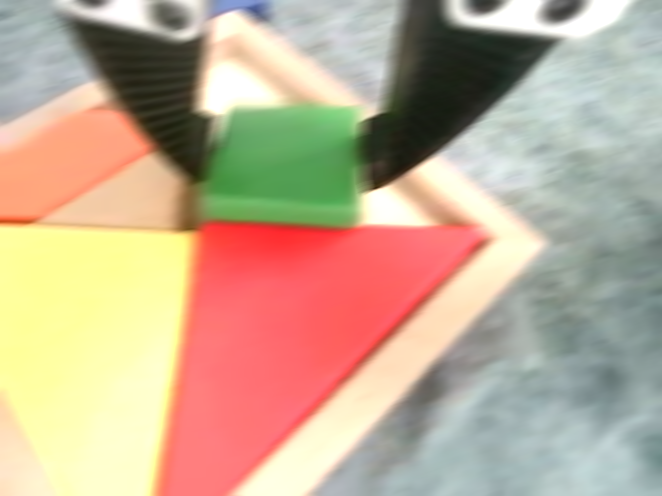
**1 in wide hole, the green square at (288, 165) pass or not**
nope

